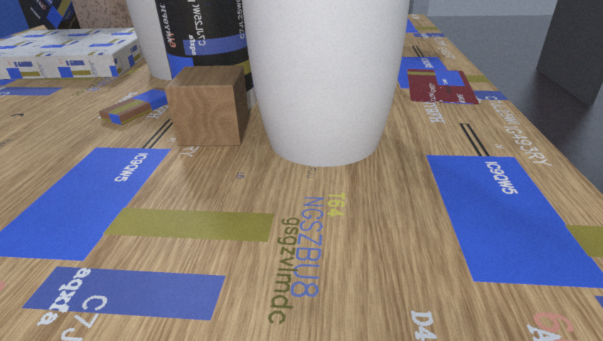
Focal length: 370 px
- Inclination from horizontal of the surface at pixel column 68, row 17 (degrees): 39
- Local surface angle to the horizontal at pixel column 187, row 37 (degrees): 90
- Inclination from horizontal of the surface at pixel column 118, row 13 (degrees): 90
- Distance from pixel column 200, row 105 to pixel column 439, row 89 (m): 0.210
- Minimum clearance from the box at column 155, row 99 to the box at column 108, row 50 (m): 0.081
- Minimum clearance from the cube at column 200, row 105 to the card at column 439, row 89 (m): 0.136
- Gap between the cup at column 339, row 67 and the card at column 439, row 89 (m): 0.061
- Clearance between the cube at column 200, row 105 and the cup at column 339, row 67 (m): 0.012
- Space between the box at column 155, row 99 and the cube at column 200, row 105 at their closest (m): 0.045
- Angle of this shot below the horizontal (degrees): 33
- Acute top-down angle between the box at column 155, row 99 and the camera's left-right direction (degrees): 61
